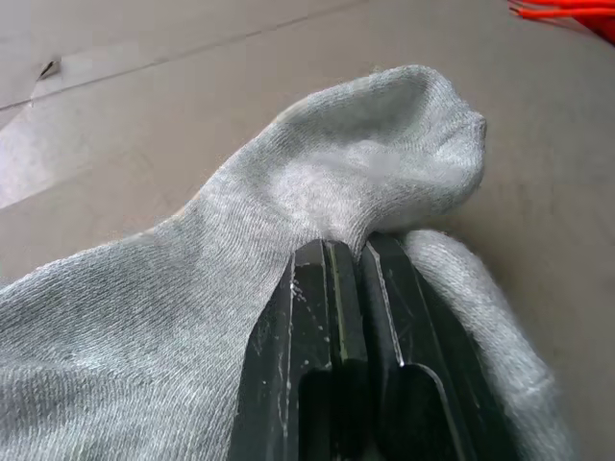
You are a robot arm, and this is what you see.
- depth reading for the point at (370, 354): 6.2 cm
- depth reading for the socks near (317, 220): 10.1 cm
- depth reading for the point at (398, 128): 12.6 cm
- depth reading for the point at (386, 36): 22.1 cm
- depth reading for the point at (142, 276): 9.5 cm
